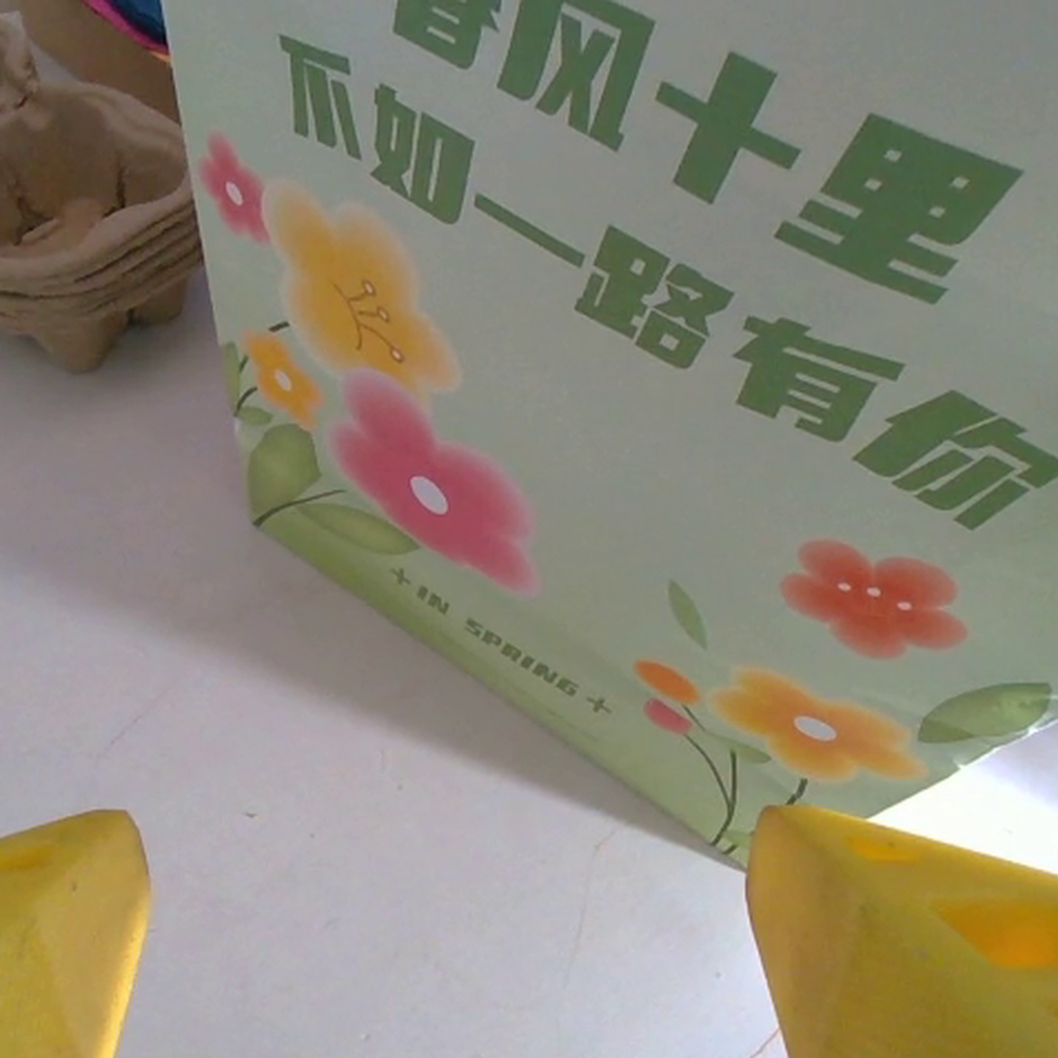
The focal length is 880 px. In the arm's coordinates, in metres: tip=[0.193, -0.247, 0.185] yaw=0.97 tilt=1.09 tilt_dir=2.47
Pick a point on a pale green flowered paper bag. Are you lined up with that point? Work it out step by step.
Pale green flowered paper bag: pixel (679, 344)
Going straight down, the gripper lands at: (373, 1041)
Error right in the image ≈ 0.038 m
Error up in the image ≈ 0.077 m
Image right, in the arm's axes = (cos(yaw), sin(yaw)) = (cos(0.97), sin(0.97)) = (0.565, 0.825)
Image up, in the arm's axes = (-sin(yaw), cos(yaw)) = (-0.825, 0.565)
Move = error right * image right + error up * image up = 0.038 * (0.565, 0.825) + 0.077 * (-0.825, 0.565) = (-0.042, 0.075) m
Target = tip + move = (0.193, -0.247) + (-0.042, 0.075) = (0.151, -0.172) m
Distance to move = sqrt((-0.042)^2 + 0.075^2) = 0.086 m
Lined up (within 0.02 m)? 0.086 >= 0.02, so no
